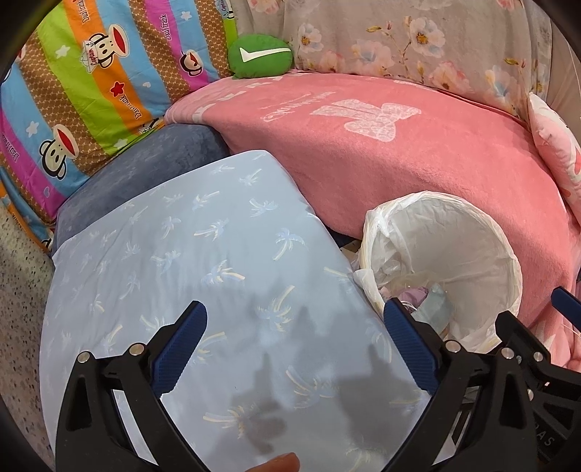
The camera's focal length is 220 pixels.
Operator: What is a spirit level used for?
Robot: Checking if a surface is level
Operator: Which object lies further away from the lens, the spot at 307,305 or the spot at 393,218?
Robot: The spot at 393,218
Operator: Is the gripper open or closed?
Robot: The gripper is open.
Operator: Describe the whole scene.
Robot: A table with a pale blue, leaf-patterned cover stands in front of a bed or couch with a pink cover. To the right of the table is a bin with a white liner and some rubbish inside, and behind are a brightly striped cartoon fabric, a floral fabric and a round green object. Black gripper parts with dark blue pads reach in from the bottom of the view.
Operator: What is the range offset of the point near 152,163 behind the spot at 173,310? Round it. Don't use digits.
Robot: Fourteen inches
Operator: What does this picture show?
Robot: A robot gripper is held over a table with a pale blue patterned cover, with a lined waste bin and a bed with a pink cover beside it.
Operator: I need to know if the spot at 483,301 is closer than 7.6 inches to the camera.
Robot: No
